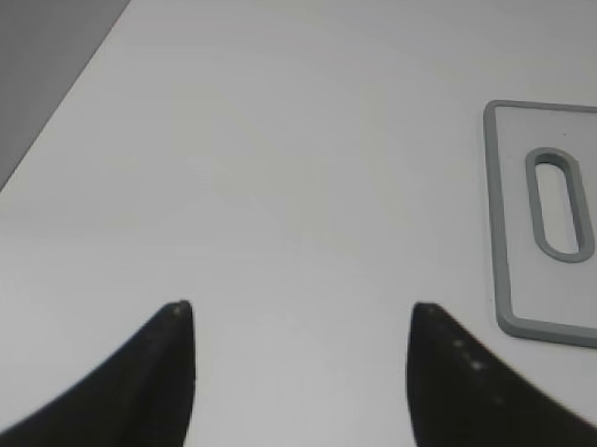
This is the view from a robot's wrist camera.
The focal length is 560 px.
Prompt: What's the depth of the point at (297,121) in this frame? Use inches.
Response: I'd say 20.0in.

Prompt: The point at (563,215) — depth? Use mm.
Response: I'd estimate 427mm.

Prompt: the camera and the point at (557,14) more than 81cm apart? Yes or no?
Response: no

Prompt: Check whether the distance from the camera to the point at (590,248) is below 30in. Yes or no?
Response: yes

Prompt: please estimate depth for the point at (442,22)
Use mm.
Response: I'd say 597mm.

